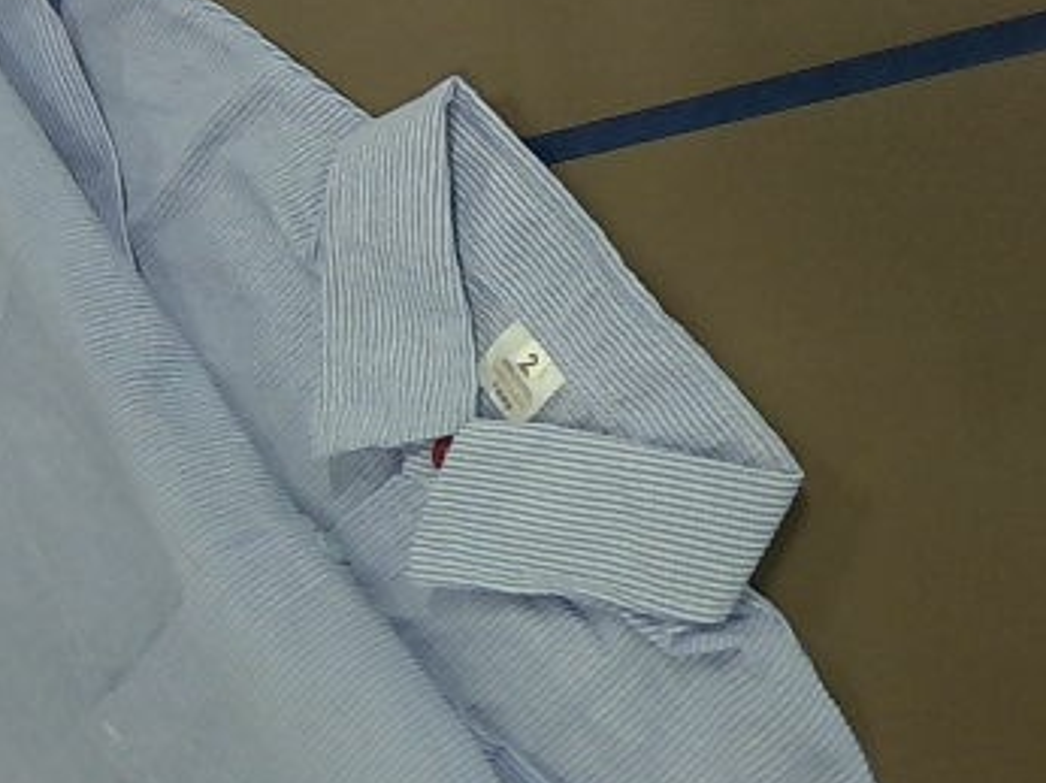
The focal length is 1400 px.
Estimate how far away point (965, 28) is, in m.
0.368
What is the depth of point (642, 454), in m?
0.398
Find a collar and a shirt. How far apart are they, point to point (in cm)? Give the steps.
Collar: pixel (639, 500), depth ~ 39.7 cm
Shirt: pixel (264, 733), depth ~ 44.0 cm
Offset in the image plane ~ 14.1 cm
Depth offset = 44.0 - 39.7 = 4.3 cm
Straight-line distance = sqrt(offset in the image plane**2 + depth offset**2) = sqrt(14.1**2 + 4.3**2) = 14.7 cm
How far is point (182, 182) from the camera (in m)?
0.469
